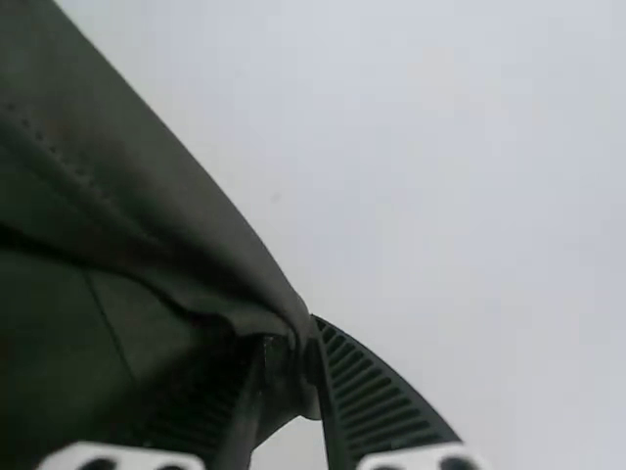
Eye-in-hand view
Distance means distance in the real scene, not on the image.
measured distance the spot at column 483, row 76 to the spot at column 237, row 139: 15.6 centimetres
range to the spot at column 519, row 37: 25.9 centimetres
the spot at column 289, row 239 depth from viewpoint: 29.6 centimetres
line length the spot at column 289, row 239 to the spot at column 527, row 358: 17.3 centimetres
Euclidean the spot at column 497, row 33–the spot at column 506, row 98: 3.7 centimetres
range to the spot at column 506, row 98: 26.5 centimetres
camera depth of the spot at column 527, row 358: 28.9 centimetres
